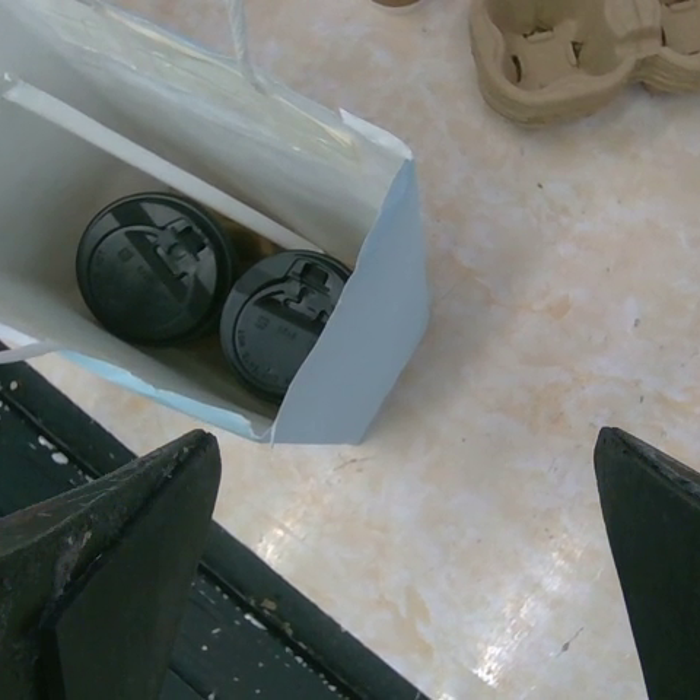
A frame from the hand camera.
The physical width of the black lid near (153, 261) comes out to 9 centimetres.
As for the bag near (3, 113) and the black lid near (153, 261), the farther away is the black lid.
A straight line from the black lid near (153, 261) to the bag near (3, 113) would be 10 centimetres long.
